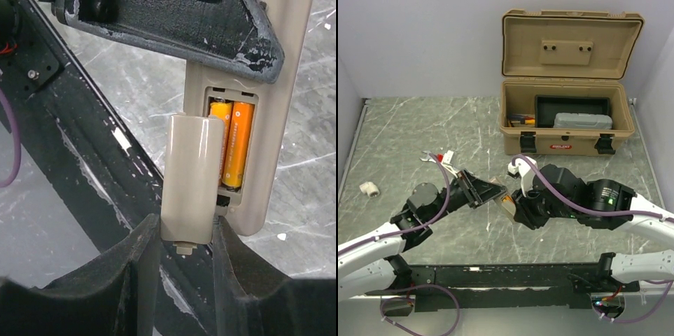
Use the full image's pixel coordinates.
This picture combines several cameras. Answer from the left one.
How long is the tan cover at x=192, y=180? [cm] 6.3 centimetres
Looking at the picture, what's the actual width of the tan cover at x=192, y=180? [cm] 2.4 centimetres
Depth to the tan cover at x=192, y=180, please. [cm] 14.0 centimetres
